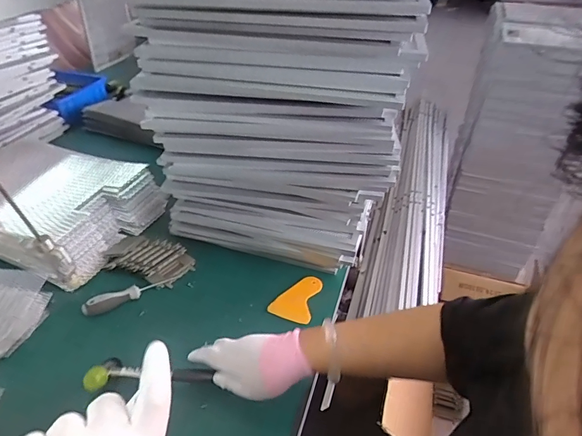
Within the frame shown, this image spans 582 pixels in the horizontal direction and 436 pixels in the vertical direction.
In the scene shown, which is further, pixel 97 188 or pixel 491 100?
pixel 491 100

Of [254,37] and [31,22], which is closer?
[254,37]

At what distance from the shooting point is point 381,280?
101.9 centimetres

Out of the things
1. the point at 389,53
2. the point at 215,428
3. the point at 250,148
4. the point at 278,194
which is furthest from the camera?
the point at 278,194

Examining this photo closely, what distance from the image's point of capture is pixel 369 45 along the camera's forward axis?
47.5 centimetres

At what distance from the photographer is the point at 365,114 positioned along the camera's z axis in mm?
536

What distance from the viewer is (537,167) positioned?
1389 mm

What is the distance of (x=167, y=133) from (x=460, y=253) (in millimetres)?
1402

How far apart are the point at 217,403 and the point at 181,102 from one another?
1.331ft

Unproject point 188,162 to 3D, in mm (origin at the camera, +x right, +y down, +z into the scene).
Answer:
(-153, -83, 616)

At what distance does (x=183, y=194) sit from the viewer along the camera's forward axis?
71.5cm

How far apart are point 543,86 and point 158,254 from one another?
1.218 m

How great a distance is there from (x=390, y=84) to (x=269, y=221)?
315mm

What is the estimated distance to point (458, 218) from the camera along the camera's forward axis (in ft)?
5.245

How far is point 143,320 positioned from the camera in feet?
2.194

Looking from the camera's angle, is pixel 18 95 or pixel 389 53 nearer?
pixel 389 53

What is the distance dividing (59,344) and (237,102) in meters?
0.451

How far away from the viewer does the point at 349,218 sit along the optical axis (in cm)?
66.4

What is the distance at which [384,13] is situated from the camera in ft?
1.479

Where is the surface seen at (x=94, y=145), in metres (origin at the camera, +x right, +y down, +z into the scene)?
(-0.543, -0.200, 1.142)

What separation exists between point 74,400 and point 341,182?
0.494 m

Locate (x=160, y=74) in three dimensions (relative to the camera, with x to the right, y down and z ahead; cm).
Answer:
(-17.0, -18.7, 53.7)

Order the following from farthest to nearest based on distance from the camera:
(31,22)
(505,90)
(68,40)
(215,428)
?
(68,40) → (505,90) → (31,22) → (215,428)
